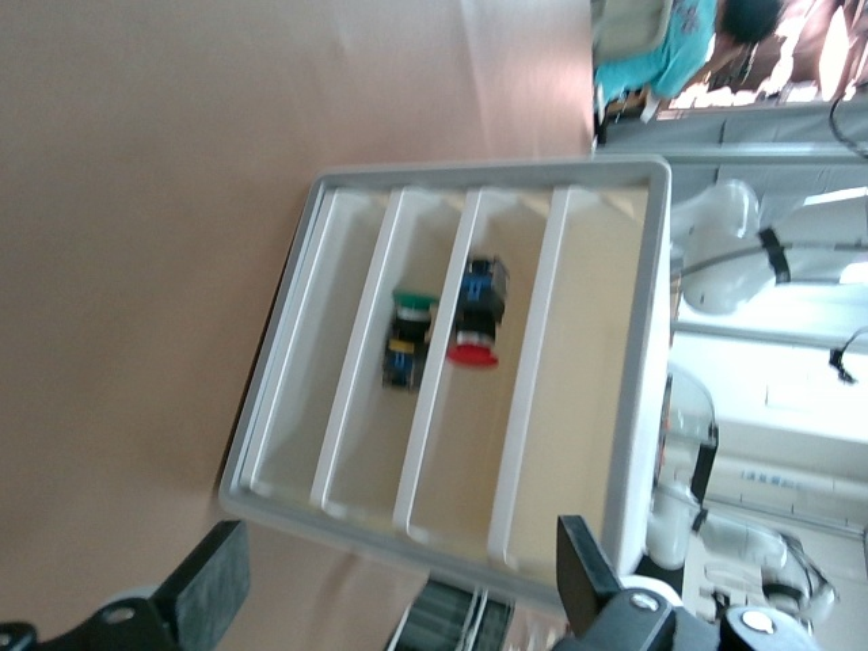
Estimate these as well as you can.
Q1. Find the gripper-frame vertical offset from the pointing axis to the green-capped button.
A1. up by 3.4 centimeters

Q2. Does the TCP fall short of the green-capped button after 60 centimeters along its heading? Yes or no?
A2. no

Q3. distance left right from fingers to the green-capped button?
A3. left by 1.7 centimeters

